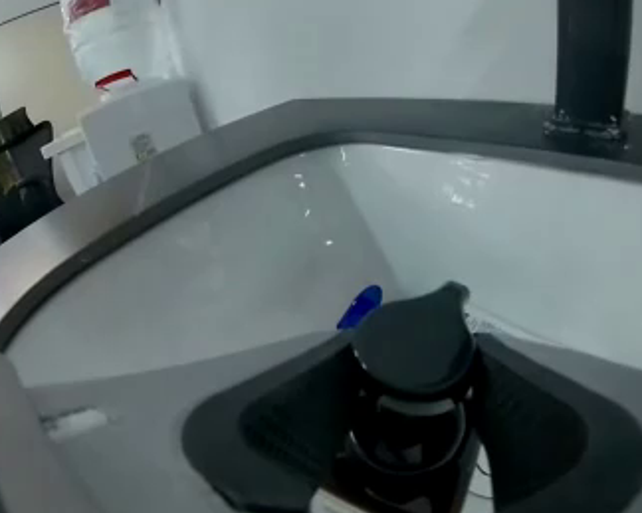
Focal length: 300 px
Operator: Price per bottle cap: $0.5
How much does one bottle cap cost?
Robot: $0.5
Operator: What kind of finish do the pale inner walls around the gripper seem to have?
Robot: Smooth and glossy
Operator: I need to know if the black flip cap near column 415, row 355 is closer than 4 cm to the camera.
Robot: No.
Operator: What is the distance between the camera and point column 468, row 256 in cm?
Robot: The distance from the camera to point column 468, row 256 is 17.4 cm.
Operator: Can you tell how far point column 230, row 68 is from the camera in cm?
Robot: Measured from the camera, point column 230, row 68 is 52.0 cm away.
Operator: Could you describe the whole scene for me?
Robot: The view looks down past a dark two-fingered gripper with a black-capped bottle between its fingers, over a smooth white container. A small blue object is partly hidden behind the cap, and a dark post stands on the rim at the upper right. Beyond the rim are a pale wall and some white containers, one with a red part.
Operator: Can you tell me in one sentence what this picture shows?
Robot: A dark gripper is holding a bottle with a black cap inside a white bin or basin that has a dark rim.
